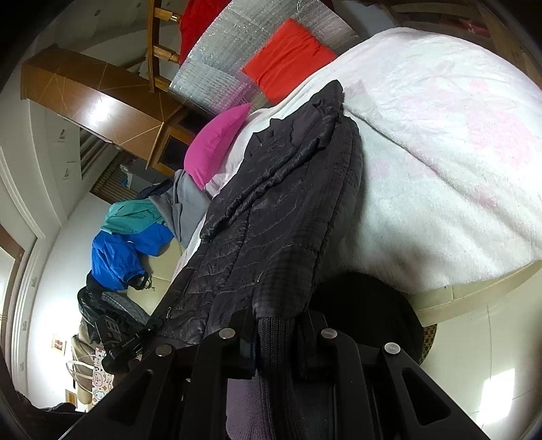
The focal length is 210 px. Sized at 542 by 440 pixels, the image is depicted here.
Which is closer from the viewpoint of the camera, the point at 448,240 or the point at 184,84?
the point at 448,240

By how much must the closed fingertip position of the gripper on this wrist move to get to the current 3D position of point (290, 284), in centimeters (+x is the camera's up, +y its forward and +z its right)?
(1.2, -2.3, 0.8)

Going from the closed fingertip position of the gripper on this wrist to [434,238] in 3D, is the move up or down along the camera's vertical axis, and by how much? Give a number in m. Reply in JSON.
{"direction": "up", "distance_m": 0.035}

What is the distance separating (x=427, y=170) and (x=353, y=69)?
0.417 metres

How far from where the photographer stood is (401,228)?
17.4cm

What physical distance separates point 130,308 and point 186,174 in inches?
28.80

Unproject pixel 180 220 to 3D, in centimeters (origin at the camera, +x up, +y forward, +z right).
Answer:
(7.8, 95.9, -45.9)

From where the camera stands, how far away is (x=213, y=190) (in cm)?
96.7

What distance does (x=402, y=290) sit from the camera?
161 millimetres

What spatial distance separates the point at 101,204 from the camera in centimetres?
315.0

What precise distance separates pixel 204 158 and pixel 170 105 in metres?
0.693

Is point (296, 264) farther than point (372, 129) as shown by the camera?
No

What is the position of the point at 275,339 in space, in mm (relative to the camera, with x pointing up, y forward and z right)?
(-46, 85, 1)

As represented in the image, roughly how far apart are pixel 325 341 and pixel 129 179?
4584mm

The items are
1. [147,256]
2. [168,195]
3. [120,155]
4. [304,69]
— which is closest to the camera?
[304,69]

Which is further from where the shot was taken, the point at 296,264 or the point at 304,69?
the point at 304,69

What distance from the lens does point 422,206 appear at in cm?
16.3

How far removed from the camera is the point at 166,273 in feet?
2.946

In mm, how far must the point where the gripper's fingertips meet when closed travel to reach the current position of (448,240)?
153

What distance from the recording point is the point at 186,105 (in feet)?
3.470

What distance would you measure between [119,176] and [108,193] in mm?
443

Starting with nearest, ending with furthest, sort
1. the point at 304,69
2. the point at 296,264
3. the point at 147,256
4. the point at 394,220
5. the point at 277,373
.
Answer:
the point at 277,373
the point at 296,264
the point at 394,220
the point at 304,69
the point at 147,256

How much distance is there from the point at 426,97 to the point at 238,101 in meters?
1.150

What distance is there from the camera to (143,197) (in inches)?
42.48

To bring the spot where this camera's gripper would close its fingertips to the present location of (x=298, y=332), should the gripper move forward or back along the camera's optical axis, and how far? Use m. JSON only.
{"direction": "back", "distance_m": 0.041}

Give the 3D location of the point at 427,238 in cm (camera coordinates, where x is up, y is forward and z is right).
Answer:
(-0.2, 15.0, 13.8)

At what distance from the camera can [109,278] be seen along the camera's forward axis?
0.801 meters
